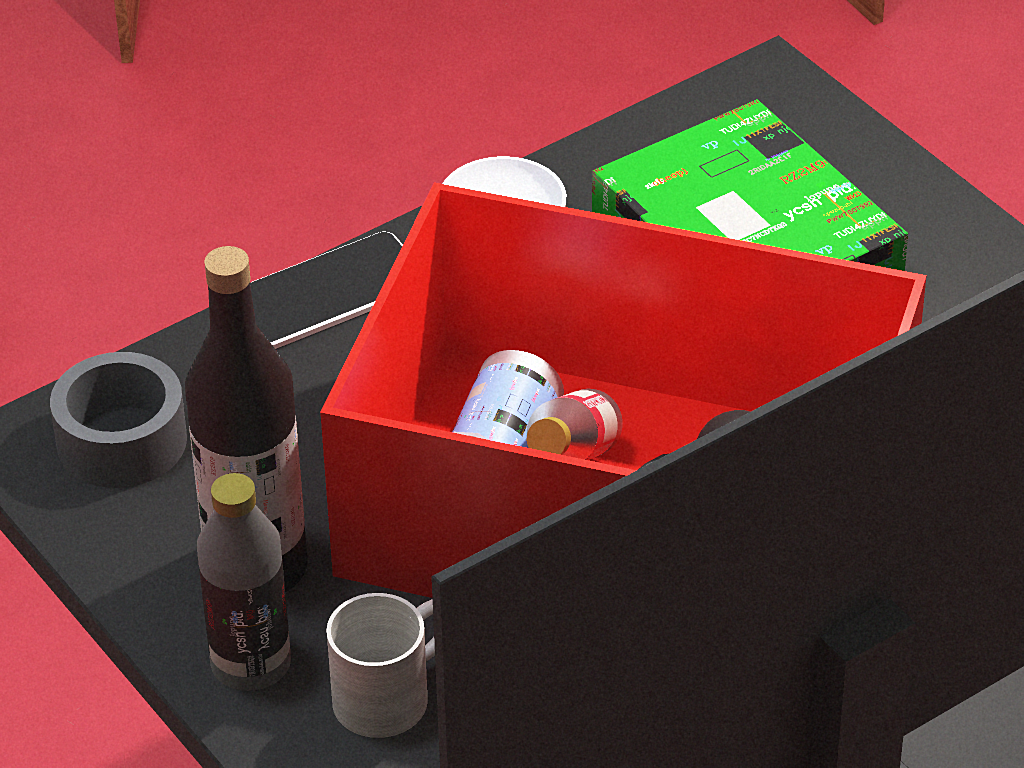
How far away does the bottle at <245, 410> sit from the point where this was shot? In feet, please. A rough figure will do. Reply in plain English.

Roughly 7 feet.

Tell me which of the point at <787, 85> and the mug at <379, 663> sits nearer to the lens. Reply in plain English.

Pretty sure it's the mug at <379, 663>.

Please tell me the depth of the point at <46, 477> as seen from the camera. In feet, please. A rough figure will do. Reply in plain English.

Estimated at 8 feet.

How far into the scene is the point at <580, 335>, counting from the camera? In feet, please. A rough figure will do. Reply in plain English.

Depth: 8 feet.

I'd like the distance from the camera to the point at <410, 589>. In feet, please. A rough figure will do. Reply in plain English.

The depth is 8 feet.

